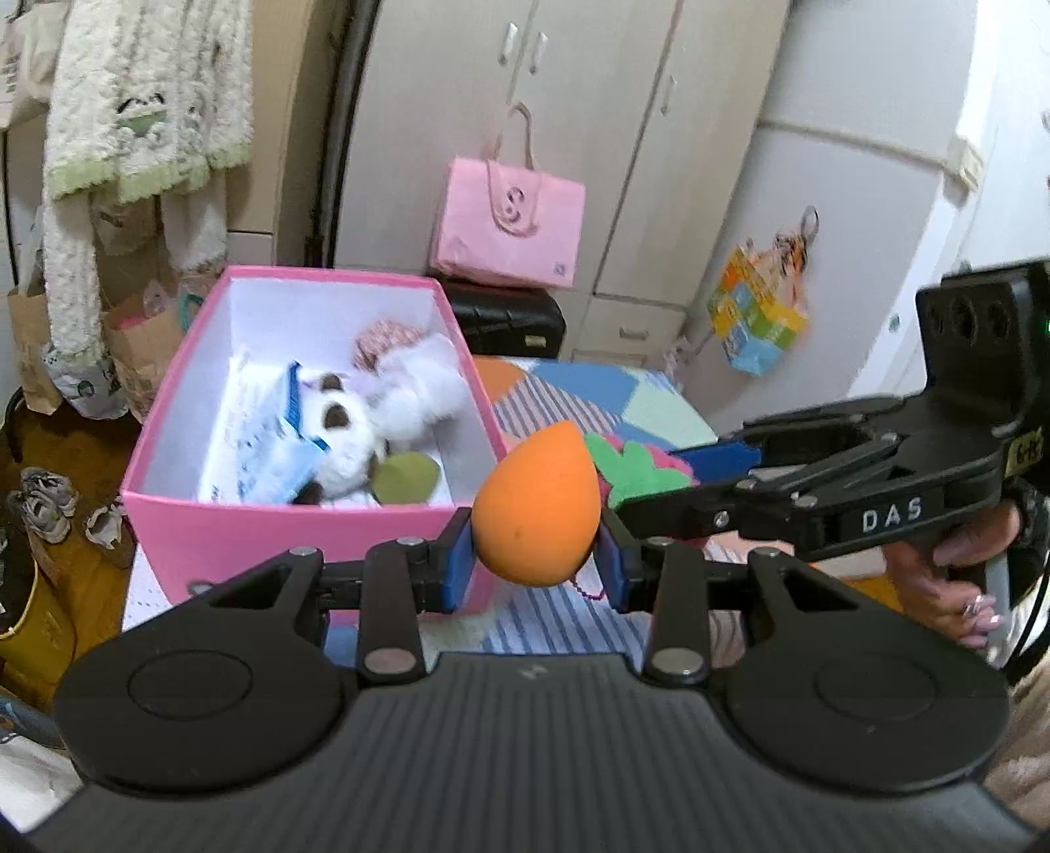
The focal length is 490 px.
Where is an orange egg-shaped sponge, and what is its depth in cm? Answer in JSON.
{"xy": [537, 508], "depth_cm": 12.0}
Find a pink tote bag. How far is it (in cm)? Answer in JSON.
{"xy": [512, 223], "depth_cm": 103.8}
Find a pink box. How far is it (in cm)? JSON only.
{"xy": [279, 315], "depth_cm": 41.4}
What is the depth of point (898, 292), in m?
0.752
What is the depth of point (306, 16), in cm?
78.6
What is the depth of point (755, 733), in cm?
4.4
